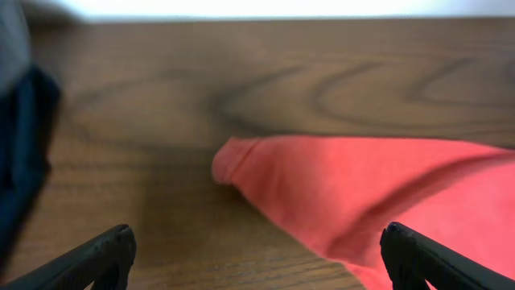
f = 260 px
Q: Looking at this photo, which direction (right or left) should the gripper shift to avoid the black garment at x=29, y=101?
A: right
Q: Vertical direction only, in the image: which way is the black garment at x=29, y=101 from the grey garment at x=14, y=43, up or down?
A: down
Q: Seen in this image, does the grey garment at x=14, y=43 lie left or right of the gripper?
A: left
